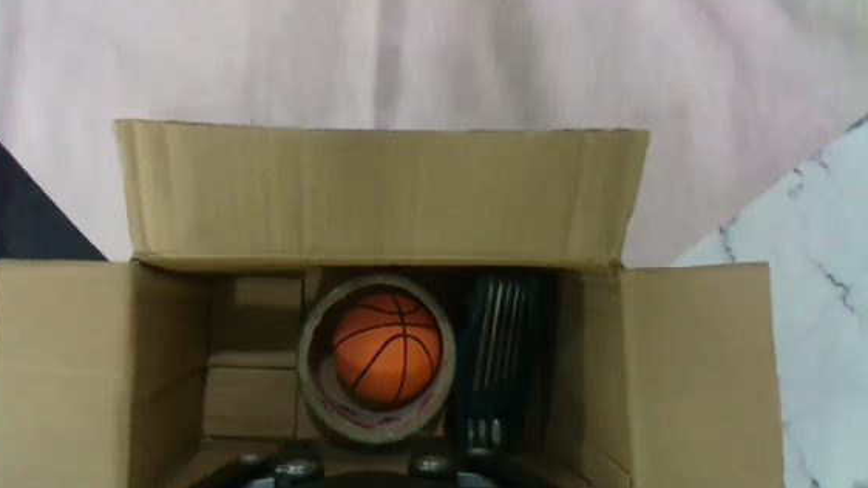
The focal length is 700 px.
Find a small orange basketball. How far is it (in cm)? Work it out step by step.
Pixel: (385, 348)
Edges: (345, 389), (426, 309)
Span in the image = √((426 - 345)² + (389 - 309)²) = 114 px
Actual span ≈ 6.2 cm
Distance from the camera = focal length × actual span / span in the image = 700 × 6.2 / 114 = 38.1 cm
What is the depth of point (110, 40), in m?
0.43
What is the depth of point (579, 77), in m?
0.44
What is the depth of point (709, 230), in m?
0.44
